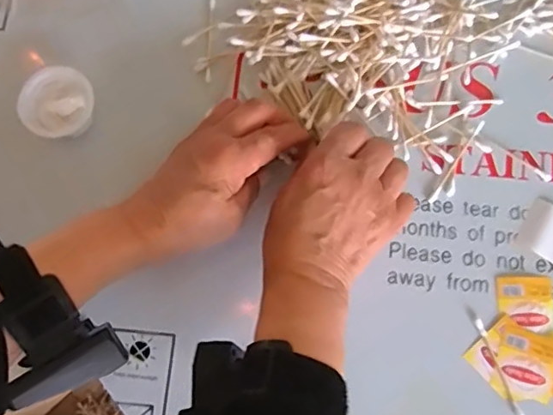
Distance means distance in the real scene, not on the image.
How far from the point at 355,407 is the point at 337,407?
8.4cm

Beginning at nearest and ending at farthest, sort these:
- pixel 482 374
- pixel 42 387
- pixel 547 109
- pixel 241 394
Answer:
pixel 241 394, pixel 42 387, pixel 482 374, pixel 547 109

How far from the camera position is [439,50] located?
42.3 cm

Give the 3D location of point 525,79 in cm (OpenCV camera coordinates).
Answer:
(19.3, -10.0, 42.3)

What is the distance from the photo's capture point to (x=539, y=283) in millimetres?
389

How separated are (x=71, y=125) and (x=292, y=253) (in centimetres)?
19.4

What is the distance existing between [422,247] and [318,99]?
0.13 metres

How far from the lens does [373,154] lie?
1.202 ft

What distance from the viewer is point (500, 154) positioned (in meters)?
0.41

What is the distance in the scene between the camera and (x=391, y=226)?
363 millimetres

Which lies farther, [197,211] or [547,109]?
[547,109]

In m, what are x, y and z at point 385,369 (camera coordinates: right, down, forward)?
(0.076, 0.113, 0.385)

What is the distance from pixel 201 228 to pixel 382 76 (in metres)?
0.18

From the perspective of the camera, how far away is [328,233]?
1.127ft

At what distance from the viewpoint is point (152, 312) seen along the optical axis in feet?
1.30

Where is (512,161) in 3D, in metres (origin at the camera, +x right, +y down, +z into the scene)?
(0.176, -0.034, 0.408)

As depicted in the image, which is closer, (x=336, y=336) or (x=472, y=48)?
(x=336, y=336)

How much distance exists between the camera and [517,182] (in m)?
0.41

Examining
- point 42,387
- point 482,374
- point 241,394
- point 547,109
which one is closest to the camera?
point 241,394

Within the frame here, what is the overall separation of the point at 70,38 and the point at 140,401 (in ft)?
0.97

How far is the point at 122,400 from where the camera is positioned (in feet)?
1.26

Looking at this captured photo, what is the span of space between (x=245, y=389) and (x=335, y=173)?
14.1 centimetres

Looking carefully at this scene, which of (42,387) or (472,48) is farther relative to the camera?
(472,48)
